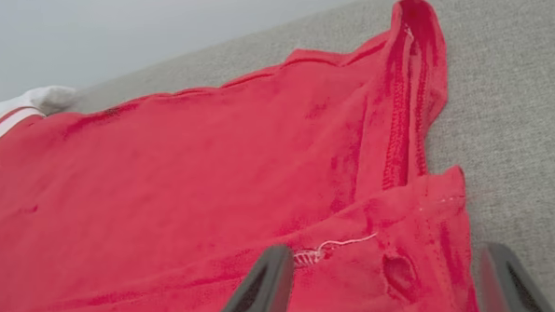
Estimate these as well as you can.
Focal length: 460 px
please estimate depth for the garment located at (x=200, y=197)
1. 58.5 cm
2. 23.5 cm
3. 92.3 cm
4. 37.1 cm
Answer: 2
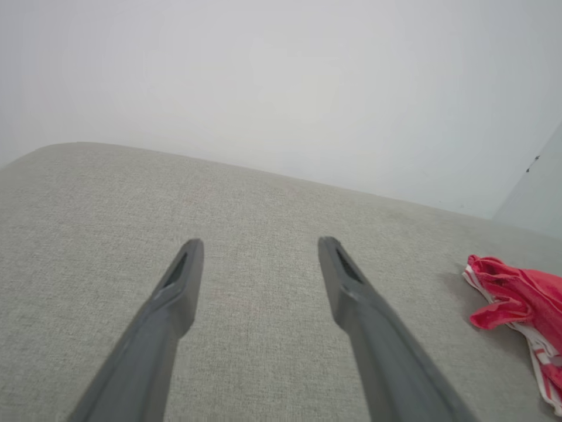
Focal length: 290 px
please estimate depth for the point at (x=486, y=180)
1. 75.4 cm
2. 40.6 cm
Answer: 1
